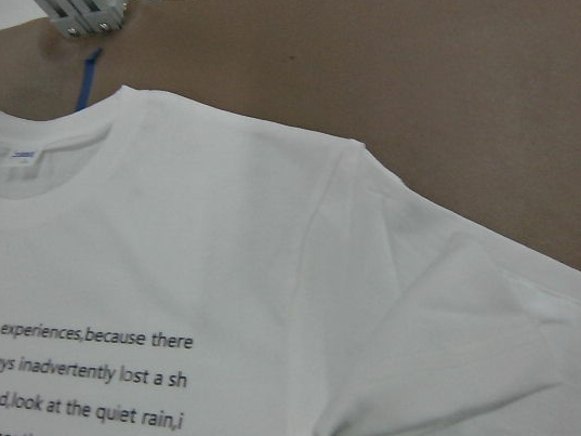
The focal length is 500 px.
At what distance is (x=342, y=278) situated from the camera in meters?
0.307

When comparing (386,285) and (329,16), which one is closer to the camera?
(386,285)

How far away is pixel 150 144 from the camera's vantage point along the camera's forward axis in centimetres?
38.7

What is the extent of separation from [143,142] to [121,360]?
0.544 feet

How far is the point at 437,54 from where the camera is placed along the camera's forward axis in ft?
1.155

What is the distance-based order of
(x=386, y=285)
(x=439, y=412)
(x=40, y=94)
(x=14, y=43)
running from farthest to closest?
(x=14, y=43) > (x=40, y=94) > (x=386, y=285) > (x=439, y=412)

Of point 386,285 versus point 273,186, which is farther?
point 273,186

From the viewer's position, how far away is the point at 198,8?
0.434 metres

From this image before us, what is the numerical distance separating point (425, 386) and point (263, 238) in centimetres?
13.4

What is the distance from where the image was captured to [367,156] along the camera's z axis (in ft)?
1.098

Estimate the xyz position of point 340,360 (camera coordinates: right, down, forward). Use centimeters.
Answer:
(2.8, 8.1, 28.9)

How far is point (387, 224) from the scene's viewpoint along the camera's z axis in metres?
0.313

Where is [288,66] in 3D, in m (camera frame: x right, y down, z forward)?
(-0.002, -0.117, 0.383)

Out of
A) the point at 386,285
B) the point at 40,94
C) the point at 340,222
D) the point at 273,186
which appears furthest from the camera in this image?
the point at 40,94

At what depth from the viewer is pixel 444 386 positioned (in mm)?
260

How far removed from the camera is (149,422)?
30.3cm

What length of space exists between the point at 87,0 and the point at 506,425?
0.442 metres

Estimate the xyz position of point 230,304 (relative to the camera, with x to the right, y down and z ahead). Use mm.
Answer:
(-38, 55, 319)

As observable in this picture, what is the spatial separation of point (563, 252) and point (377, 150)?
12.6 centimetres

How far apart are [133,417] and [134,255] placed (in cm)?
10.6

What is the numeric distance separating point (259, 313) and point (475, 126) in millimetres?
183

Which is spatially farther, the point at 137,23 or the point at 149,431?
the point at 137,23

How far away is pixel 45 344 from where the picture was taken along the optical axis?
0.343 m
